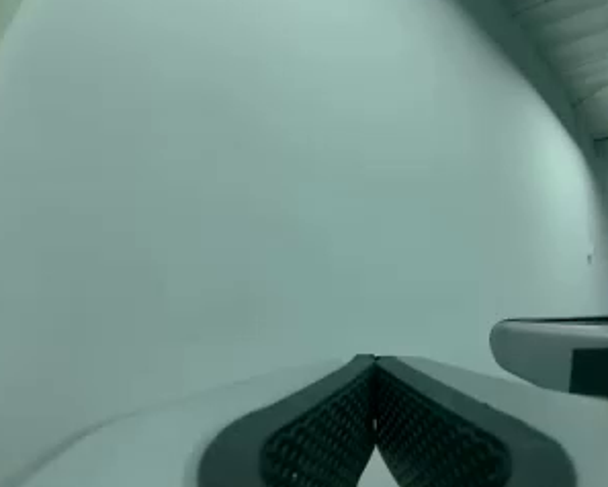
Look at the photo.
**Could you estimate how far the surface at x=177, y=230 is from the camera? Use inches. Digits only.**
15.0

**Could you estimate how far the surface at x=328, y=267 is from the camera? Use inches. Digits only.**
19.4

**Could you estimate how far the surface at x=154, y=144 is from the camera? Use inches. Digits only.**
14.5

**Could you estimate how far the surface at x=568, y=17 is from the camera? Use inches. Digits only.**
40.4

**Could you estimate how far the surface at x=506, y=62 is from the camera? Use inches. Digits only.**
39.1

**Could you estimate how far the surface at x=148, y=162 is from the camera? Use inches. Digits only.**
14.4

